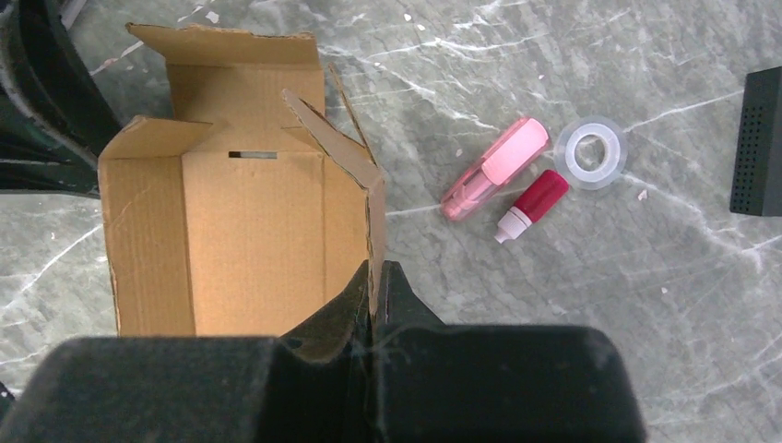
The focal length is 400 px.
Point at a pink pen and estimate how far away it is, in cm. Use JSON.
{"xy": [522, 142], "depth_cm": 26.2}
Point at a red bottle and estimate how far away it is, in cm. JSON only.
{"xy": [541, 196], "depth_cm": 26.5}
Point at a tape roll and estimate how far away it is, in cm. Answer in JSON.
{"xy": [596, 126], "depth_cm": 27.2}
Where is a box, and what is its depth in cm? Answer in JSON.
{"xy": [242, 189], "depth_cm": 25.7}
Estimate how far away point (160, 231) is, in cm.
24.3
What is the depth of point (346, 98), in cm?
25.9
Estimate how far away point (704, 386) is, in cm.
31.8
